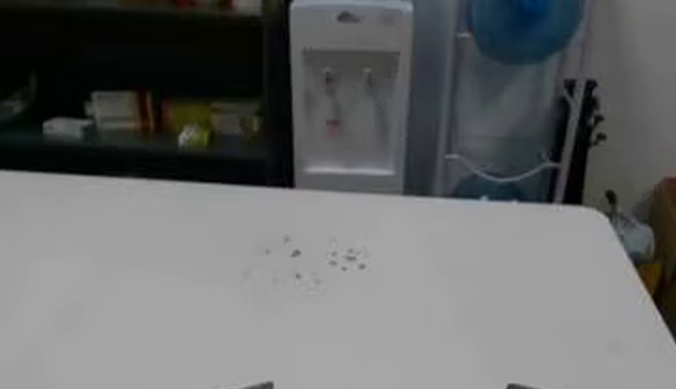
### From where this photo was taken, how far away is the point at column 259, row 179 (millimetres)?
1825 mm

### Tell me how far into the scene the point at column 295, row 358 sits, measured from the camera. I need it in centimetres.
46.2 cm

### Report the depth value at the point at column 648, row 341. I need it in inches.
18.7 in

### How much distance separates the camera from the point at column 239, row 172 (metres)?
1.833 m

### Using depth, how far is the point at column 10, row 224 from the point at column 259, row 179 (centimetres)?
117.3 cm

